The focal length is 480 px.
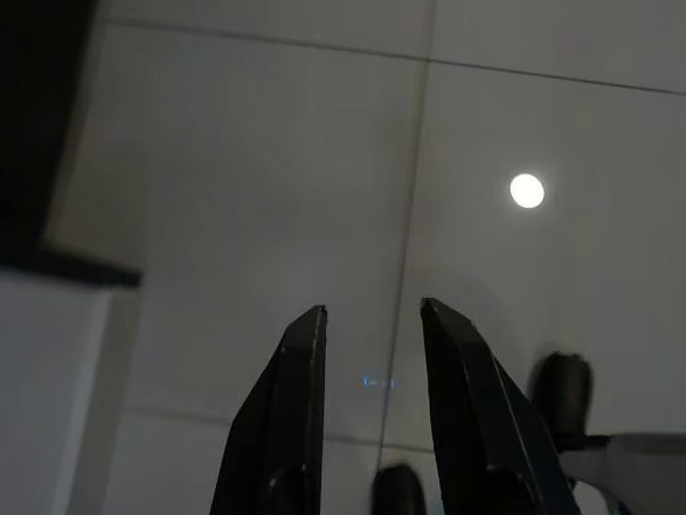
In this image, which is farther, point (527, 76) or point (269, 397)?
point (527, 76)

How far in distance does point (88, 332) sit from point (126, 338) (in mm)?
90

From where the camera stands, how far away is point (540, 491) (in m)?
0.065

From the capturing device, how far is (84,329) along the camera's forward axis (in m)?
0.526

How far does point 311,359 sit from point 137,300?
2.034 ft

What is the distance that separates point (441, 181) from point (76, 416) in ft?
1.781

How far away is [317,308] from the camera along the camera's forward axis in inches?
4.11

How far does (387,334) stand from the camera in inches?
24.94

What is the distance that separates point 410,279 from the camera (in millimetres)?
646

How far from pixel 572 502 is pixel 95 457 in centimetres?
64.2

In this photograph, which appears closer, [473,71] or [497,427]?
[497,427]

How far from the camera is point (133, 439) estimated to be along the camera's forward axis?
607 mm

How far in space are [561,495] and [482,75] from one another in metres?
0.716

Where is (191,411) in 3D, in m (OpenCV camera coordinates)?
(-0.200, 0.203, 0.618)

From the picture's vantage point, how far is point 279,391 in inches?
3.10

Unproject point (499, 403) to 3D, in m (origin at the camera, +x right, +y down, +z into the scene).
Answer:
(0.025, 0.024, 0.076)

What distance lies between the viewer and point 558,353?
0.645 metres

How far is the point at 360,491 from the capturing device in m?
0.608

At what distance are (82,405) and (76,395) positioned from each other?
2.1 centimetres

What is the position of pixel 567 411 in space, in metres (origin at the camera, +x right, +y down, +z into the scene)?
(0.291, 0.200, 0.616)
